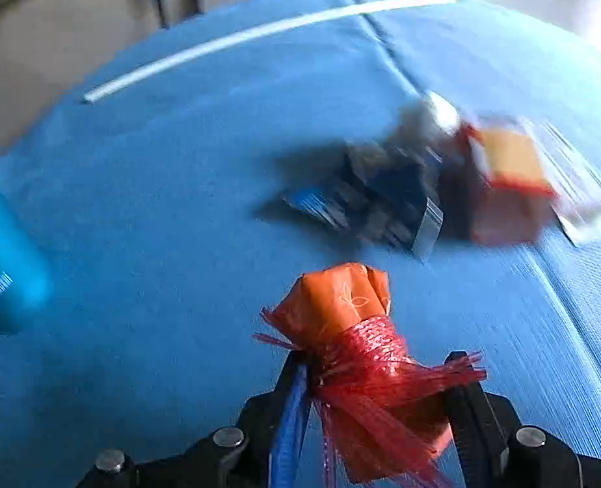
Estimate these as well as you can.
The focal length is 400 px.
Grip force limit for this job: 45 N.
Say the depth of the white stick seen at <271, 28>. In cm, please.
45.0
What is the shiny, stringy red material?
Frayed plastic twine or ribbon
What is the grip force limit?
The grip force limit is 45 N.
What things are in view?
Gripper, orange tied bundle, crumpled blue packaging, small box, white strip, blue-covered surface
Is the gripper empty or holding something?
Holding something
